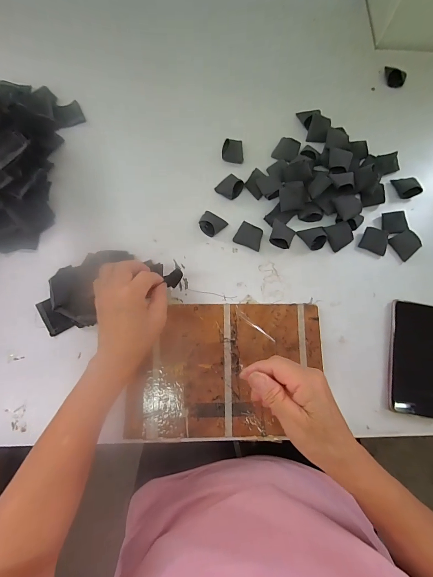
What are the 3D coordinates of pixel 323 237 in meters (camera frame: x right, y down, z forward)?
(0.167, -0.079, 0.441)

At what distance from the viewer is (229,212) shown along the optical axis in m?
0.460

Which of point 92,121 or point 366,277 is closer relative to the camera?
point 366,277

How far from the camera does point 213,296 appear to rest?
431 millimetres

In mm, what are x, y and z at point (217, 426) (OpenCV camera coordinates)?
(1, 184, 378)

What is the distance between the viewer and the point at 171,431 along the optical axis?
1.228 feet

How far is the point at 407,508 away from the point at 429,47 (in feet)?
2.650

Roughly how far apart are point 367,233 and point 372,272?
63 millimetres

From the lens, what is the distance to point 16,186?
1.334 ft

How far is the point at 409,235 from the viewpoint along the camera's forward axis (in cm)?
44.6

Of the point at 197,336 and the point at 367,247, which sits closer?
the point at 197,336

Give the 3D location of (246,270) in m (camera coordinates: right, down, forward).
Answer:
(0.047, -0.028, 0.443)

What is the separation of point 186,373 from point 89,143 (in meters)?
0.420

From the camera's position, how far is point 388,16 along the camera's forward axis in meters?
0.535

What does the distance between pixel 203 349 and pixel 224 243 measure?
0.555 feet

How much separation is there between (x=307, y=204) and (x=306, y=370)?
11.86 inches

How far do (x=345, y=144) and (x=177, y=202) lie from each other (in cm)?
29.9

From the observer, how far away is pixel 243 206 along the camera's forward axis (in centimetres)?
46.3

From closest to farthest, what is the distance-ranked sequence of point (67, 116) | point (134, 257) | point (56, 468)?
point (56, 468), point (134, 257), point (67, 116)

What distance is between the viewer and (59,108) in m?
0.494

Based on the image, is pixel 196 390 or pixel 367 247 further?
pixel 367 247

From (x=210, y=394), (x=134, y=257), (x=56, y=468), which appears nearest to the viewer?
(x=56, y=468)

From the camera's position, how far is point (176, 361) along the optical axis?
394 mm
